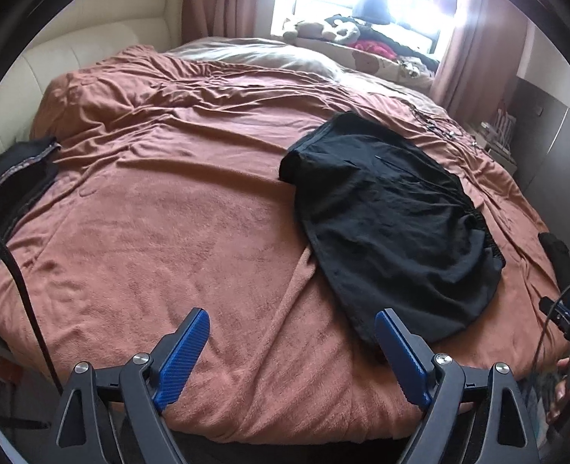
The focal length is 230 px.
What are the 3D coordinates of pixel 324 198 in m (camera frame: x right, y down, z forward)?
(0.045, -0.038, 0.263)

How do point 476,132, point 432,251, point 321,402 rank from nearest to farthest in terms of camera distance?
point 321,402, point 432,251, point 476,132

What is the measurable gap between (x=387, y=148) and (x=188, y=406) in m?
0.51

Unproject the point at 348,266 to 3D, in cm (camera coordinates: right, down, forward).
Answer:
(5.9, 3.2, 20.9)

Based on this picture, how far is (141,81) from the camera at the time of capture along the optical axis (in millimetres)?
506

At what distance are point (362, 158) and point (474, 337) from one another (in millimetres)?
317

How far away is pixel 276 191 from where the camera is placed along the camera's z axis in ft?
0.95

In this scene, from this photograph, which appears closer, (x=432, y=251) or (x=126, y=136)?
(x=432, y=251)

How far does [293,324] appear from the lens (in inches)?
6.80

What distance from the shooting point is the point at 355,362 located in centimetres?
15.3

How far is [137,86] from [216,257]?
0.65 metres

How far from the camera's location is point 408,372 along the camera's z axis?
6.5cm

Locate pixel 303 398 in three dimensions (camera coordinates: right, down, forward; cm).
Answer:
(1.2, 11.5, 13.3)

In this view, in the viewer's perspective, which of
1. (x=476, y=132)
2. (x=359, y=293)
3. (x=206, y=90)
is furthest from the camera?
(x=476, y=132)

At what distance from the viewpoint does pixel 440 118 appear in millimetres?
766

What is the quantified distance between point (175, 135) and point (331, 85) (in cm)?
64.0

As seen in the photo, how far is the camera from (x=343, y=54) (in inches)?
48.56

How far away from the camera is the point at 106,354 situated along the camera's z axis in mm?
127

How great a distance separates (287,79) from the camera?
2.421 ft

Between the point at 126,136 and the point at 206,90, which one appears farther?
the point at 206,90

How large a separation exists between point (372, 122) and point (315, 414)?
22.14 inches

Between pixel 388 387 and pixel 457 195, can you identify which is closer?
pixel 388 387

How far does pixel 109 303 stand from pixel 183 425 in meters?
0.12
